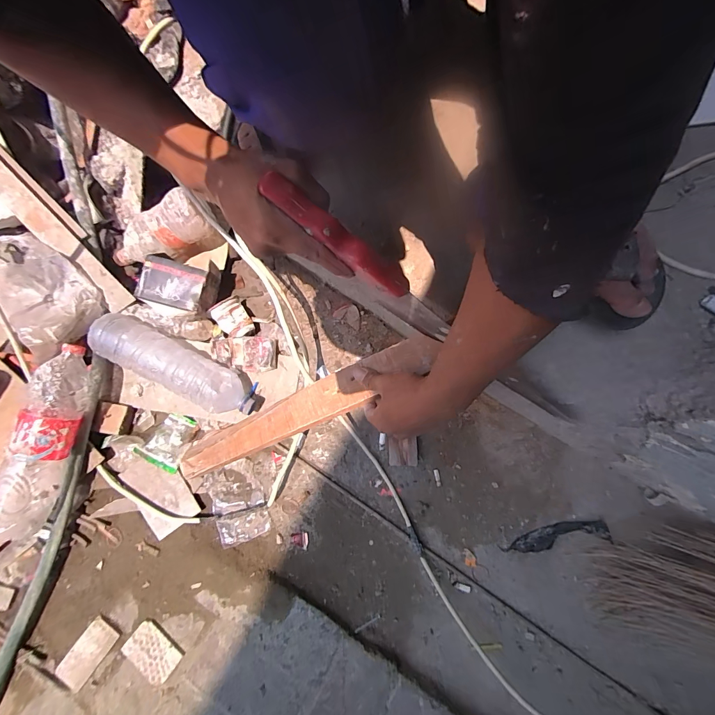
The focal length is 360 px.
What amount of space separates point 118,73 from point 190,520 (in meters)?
0.668

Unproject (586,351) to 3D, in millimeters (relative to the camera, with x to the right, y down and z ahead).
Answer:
(297, -8, 464)

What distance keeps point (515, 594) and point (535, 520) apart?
135 millimetres

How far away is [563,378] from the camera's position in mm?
466

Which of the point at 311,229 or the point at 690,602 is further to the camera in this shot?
the point at 690,602

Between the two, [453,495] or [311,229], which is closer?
[311,229]

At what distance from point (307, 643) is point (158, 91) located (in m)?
0.789

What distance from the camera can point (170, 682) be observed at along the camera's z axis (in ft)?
2.007

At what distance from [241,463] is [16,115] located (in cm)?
77.7

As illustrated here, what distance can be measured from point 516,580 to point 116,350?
83.6 cm

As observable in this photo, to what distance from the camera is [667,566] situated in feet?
1.762

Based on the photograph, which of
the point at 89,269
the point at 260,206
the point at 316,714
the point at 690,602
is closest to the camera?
the point at 260,206

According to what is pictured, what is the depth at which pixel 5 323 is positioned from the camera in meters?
0.606

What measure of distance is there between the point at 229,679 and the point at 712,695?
81.9cm

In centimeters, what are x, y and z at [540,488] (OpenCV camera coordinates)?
(34.8, 25.0, 68.0)

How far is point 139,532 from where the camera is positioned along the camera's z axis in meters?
0.670

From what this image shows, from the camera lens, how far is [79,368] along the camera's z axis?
0.631 m

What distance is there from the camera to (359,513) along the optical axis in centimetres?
68.6

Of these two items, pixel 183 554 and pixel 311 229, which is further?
pixel 183 554

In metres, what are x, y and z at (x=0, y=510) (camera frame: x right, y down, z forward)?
(-0.568, 0.244, 0.570)

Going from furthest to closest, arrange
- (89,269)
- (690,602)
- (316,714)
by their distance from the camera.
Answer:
1. (89,269)
2. (316,714)
3. (690,602)

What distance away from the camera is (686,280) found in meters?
0.498

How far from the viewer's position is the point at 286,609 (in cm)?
62.5
